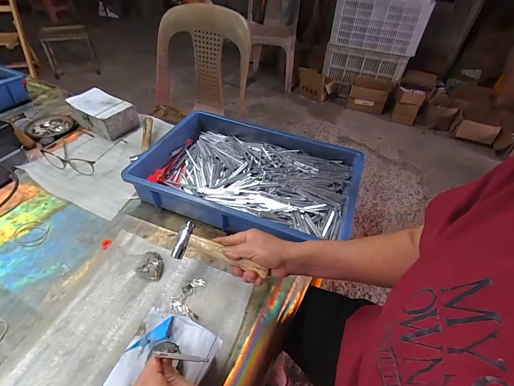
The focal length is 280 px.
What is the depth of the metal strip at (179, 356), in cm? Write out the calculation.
Edge pixels: (151, 354), (208, 360)
Real size: about 6.0 cm
Size in the image = sqrt((208 - 151)^2 + (360 - 354)^2) = 57 px
Depth = focal length * real size / size in the image = 280 * 6.0 / 57 = 29.5 cm
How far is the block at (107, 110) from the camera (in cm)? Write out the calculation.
Edge pixels: (66, 98), (134, 129)
Real size: about 20.4 cm
Size in the image = sqrt((134 - 66)^2 + (129 - 98)^2) = 75 px
Depth = focal length * real size / size in the image = 280 * 20.4 / 75 = 76.2 cm
